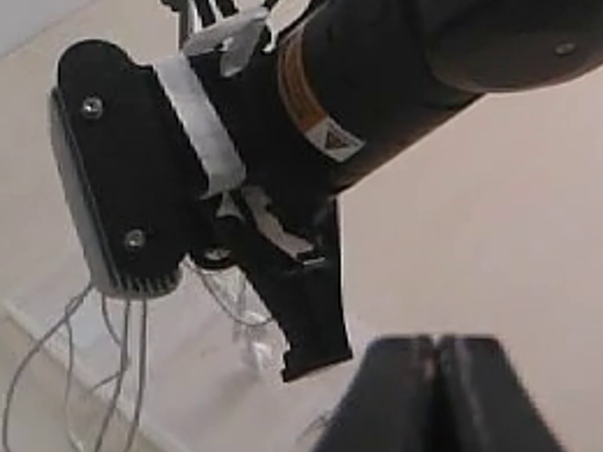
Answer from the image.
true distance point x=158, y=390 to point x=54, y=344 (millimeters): 70
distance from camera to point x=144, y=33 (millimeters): 819
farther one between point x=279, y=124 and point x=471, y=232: point x=471, y=232
